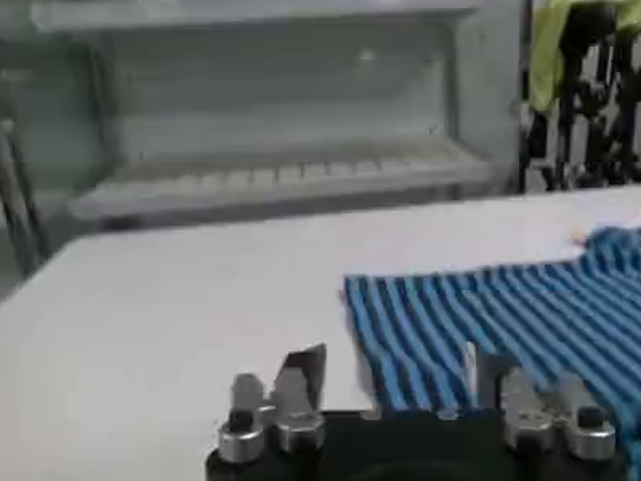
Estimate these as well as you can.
As the crow flies, the striped hem at pixel [624, 315] to the spot at pixel [555, 60] is 1.008 m.
The estimated distance from the spot at pixel [183, 157] to the spot at pixel [183, 446] is 1.174 m.
With the striped hem at pixel [624, 315] set to zero depth, the spot at pixel [127, 307] sits at 0.111 m.
distance from the spot at pixel [494, 138] to the spot at pixel [511, 111] is roughly 0.105 m
For the spot at pixel [555, 60] versus the spot at pixel [183, 446], closer to the camera is the spot at pixel [183, 446].
